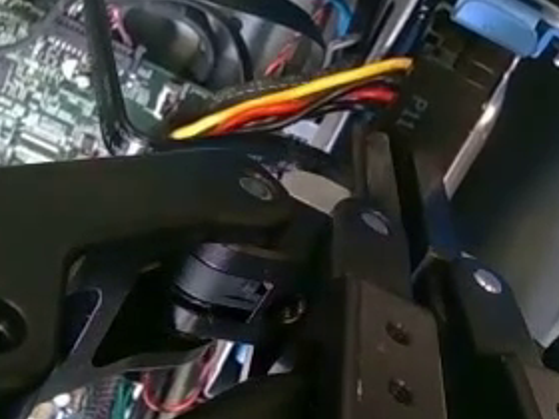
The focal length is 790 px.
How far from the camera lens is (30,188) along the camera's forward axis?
9.1 cm

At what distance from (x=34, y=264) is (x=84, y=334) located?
1.6 cm

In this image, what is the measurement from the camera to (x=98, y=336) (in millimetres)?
96

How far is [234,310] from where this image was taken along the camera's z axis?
0.353 feet

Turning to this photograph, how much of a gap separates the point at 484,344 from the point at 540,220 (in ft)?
0.412

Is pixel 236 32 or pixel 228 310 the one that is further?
pixel 236 32

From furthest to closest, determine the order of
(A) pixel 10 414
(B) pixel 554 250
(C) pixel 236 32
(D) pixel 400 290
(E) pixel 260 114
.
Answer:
(C) pixel 236 32 > (B) pixel 554 250 > (E) pixel 260 114 > (D) pixel 400 290 > (A) pixel 10 414

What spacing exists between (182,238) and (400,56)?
0.248 ft

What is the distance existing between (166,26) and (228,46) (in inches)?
0.93

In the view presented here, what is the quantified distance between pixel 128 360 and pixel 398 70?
8.3 centimetres

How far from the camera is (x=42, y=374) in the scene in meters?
0.071

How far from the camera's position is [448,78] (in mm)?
158

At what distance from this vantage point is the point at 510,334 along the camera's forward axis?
0.108 meters

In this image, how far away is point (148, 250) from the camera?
96 millimetres

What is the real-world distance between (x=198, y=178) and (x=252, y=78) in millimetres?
197

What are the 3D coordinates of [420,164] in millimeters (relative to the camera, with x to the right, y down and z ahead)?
(27, -9, 150)

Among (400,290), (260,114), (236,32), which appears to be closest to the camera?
(400,290)

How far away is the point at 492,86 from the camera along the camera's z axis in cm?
15.8

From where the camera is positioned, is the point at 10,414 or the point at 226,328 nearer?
the point at 10,414

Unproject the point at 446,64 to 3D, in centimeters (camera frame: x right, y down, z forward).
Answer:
(3.4, -2.9, 15.7)

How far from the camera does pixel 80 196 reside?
94 millimetres

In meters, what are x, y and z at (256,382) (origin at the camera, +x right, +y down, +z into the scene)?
(-0.002, 0.019, 0.088)

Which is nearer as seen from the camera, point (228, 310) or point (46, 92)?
point (228, 310)
